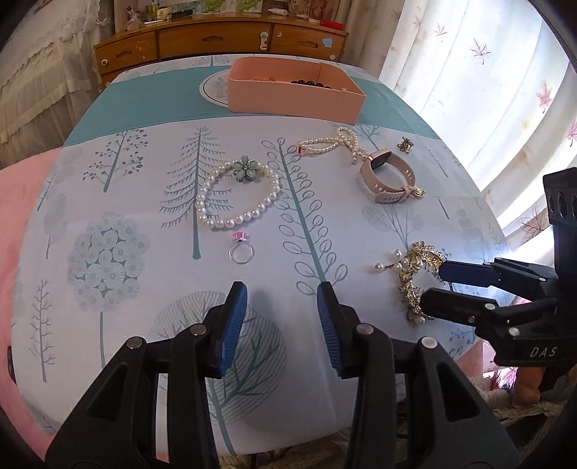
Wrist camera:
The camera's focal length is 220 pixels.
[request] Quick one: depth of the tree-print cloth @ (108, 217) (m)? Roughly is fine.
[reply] 0.15 m, roughly.
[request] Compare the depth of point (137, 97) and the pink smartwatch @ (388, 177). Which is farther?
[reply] Point (137, 97), by depth.
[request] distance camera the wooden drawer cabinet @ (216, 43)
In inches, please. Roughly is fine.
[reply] Roughly 26 in.
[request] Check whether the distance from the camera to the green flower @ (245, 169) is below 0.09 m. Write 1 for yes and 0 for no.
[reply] 0
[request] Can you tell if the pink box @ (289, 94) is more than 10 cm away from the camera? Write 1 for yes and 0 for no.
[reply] 1
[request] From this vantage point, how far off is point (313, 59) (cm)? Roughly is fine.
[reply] Roughly 45 cm.
